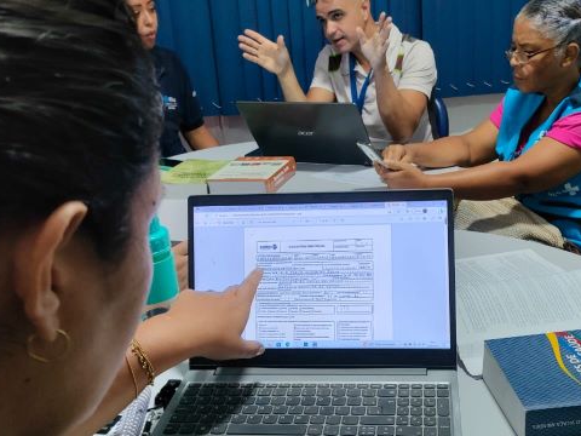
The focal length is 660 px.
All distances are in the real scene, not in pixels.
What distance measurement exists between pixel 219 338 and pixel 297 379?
14 centimetres

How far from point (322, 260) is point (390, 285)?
0.10 metres

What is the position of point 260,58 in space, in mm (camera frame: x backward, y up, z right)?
(-2653, 641, -118)

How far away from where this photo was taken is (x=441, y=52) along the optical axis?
3.09 meters

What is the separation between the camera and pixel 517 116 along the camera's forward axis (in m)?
1.96

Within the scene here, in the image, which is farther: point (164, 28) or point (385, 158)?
point (164, 28)

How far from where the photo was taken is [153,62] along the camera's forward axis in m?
0.45

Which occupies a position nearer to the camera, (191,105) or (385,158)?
(385,158)

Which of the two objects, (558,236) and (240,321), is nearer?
(240,321)

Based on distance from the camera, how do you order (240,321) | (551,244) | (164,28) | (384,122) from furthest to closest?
(164,28) > (384,122) > (551,244) > (240,321)

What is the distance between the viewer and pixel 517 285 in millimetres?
1140

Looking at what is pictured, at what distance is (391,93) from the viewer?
2361 millimetres

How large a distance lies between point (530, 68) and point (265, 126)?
0.77m

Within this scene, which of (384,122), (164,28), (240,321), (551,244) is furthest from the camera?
(164,28)

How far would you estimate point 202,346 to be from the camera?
0.85 meters

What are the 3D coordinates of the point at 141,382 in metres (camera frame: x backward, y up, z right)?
(-0.83, -0.20, -0.18)

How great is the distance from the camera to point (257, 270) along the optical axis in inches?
35.0

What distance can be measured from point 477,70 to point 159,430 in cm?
274

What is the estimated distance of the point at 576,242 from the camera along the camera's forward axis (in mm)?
1692

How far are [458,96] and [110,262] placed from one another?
3000mm

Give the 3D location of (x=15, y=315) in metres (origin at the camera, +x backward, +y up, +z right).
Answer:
(-0.40, -0.06, -0.16)

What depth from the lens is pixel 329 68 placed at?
2716 millimetres

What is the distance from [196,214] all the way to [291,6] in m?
2.19
